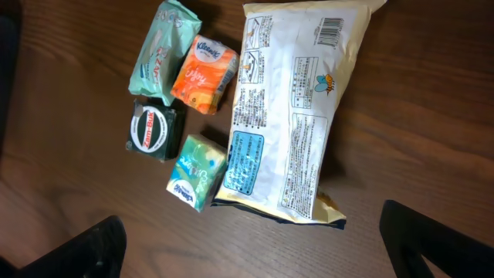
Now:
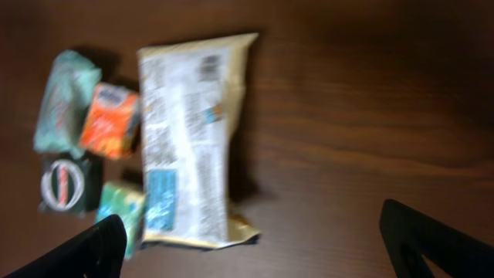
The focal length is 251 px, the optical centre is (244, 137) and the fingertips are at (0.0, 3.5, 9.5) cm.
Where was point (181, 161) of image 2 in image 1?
[271, 127]
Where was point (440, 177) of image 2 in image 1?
out of view
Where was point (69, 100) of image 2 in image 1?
[168, 48]
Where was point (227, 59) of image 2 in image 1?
[349, 24]
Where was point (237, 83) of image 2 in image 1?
[352, 53]
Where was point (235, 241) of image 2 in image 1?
[318, 220]
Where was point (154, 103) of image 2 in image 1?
[254, 62]
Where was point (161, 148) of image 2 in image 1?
[252, 110]
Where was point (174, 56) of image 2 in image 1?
[289, 14]
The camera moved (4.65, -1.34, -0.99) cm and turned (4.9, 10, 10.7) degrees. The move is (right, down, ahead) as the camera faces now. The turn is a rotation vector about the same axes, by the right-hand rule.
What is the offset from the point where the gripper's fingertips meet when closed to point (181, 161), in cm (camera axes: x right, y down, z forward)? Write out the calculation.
In image 1: (271, 127)
Lens distortion: small
Without the rotation = (271, 127) rotated by (-4.9, -10, -10.7) degrees = (227, 148)
Shift in x = 227 - 181 = 46 px
Pixels from centre = 227 - 244 = -17 px
Depth = (focal length × move right - pixels from centre × move ahead) / shift = (251 × 4.65 - (-17) × (-0.99)) / 46 = (1167.15 - 16.83) / 46 = 1150.32 / 46 = 25.0 cm
Right of the camera = (x - centre x) × depth / focal length = (181 - 244) × 25.0 / 251 = -6.3 cm
Down from the camera = (y - centre y) × depth / focal length = (161 - 137) × 25.0 / 251 = 2.4 cm
Offset = (right, down, depth) - fingertips = (-6.3, 2.4, 25.0) - (0.0, 3.5, 9.5) = (-6.3, -1.1, 15.5) cm
Between the fingers? no
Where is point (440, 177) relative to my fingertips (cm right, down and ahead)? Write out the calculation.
In image 1: out of view, so can't triangulate
Depth ≈ 24.1 cm
Right of the camera ≈ 19.0 cm
Down from the camera ≈ 3.9 cm
Offset = (right, down, depth) - fingertips = (19.0, 3.9, 24.1) - (0.0, 3.5, 9.5) = (19.0, 0.4, 14.6) cm
Between the fingers? no
